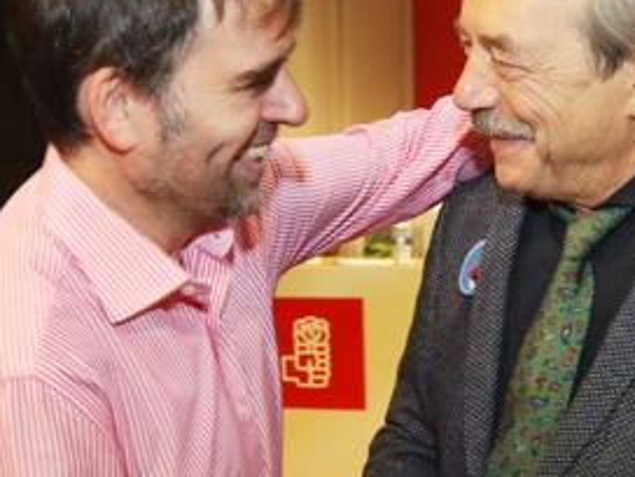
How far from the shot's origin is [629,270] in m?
1.56

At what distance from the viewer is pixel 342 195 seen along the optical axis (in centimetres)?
192

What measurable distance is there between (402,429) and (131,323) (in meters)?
0.55

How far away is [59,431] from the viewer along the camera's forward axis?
122 cm

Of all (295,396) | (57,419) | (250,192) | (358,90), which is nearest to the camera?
(57,419)

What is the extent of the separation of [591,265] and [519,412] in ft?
0.63

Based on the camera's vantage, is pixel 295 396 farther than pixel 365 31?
No

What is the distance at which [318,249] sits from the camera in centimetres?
200

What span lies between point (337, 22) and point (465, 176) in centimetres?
442

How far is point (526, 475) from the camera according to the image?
1.56 meters

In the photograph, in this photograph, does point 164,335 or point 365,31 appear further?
point 365,31

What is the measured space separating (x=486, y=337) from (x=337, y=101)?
15.0 feet

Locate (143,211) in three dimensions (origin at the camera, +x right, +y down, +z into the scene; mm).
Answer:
(-184, -28, 1462)

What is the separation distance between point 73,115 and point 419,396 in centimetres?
65

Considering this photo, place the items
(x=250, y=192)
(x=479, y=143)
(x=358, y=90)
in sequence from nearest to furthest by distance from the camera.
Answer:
(x=250, y=192) < (x=479, y=143) < (x=358, y=90)

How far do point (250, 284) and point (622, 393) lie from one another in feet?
1.53

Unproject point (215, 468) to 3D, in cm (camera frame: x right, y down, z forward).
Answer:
(-11, 24, 142)

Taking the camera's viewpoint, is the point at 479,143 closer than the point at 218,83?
No

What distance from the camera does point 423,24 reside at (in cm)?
663

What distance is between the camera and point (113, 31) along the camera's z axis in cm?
133

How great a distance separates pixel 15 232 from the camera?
1379 millimetres

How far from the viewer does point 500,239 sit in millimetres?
1686

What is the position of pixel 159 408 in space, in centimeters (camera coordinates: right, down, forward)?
(-16, 17, 137)
